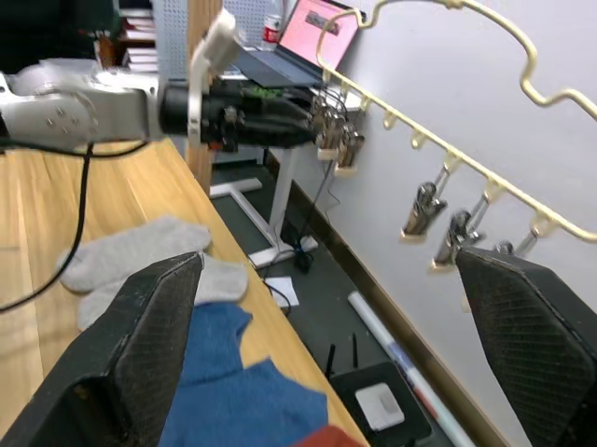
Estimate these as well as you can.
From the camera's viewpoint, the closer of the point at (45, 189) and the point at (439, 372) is the point at (45, 189).
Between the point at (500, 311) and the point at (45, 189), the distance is fifty-eight centimetres.
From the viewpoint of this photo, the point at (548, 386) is seven centimetres away.
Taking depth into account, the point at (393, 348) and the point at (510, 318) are one hundred sixteen centimetres apart.
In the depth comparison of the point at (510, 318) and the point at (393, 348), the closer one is the point at (510, 318).
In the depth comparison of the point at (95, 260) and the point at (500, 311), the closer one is the point at (500, 311).
